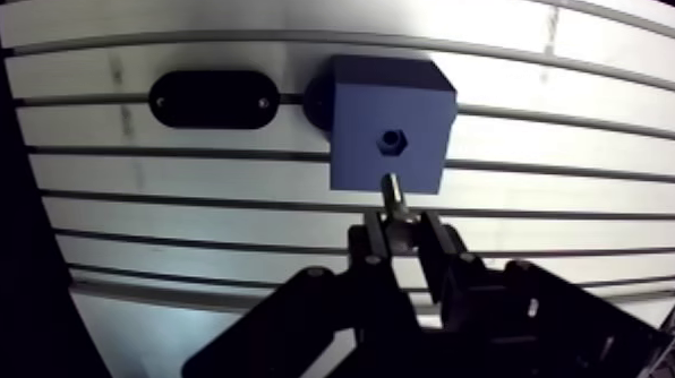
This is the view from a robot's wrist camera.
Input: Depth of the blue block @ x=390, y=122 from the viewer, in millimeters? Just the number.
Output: 265
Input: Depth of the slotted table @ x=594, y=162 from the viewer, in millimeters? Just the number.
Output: 358
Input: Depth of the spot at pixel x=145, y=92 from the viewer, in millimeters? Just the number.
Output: 321
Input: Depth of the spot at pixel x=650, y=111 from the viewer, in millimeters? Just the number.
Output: 329
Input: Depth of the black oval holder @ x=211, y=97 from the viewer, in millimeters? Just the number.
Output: 314
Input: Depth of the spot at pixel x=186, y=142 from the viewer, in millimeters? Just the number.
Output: 346
